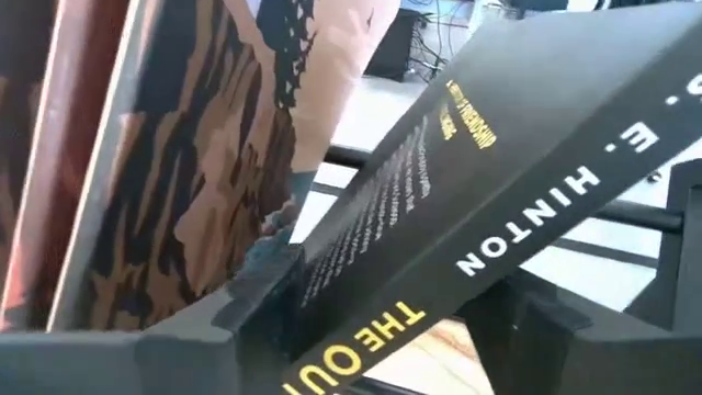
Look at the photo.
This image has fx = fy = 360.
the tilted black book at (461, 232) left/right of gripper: right
